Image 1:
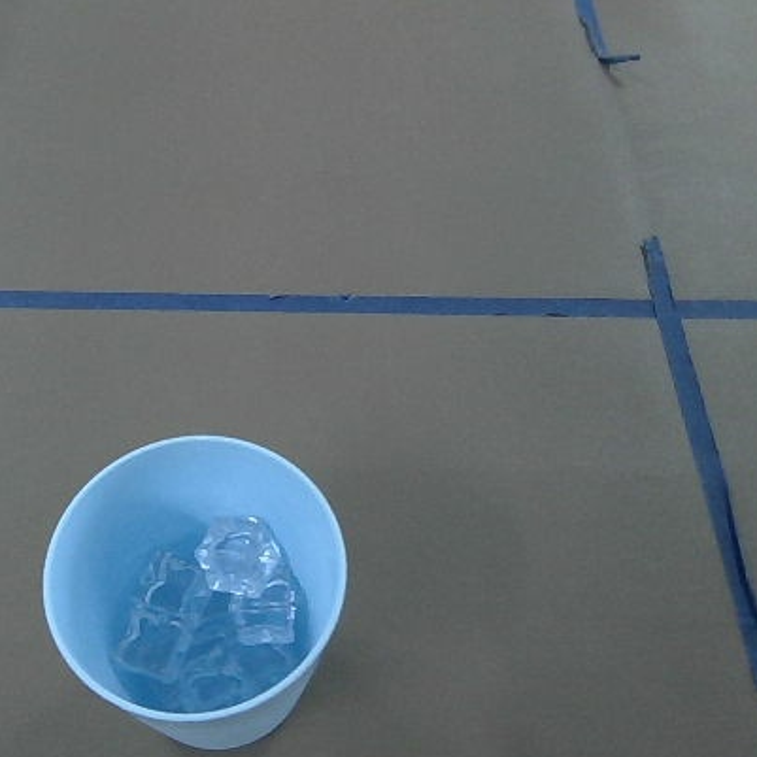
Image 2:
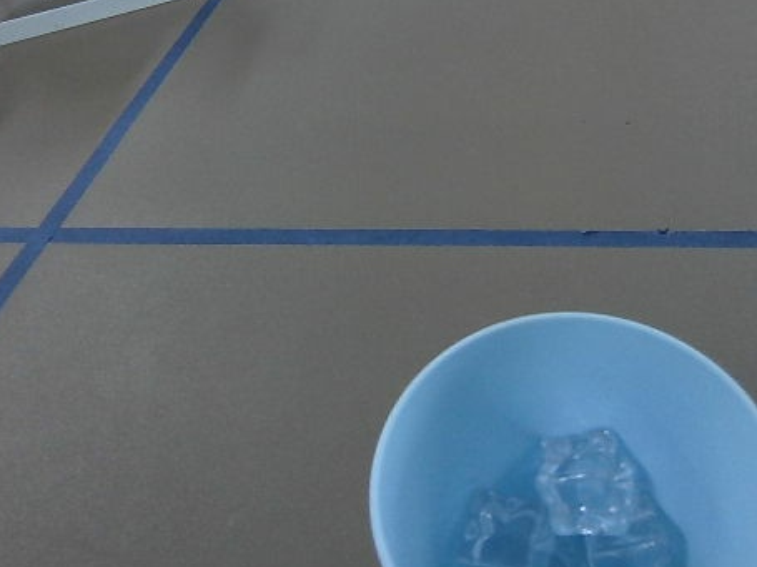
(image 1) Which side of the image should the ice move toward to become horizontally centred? Right
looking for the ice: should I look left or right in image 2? Right
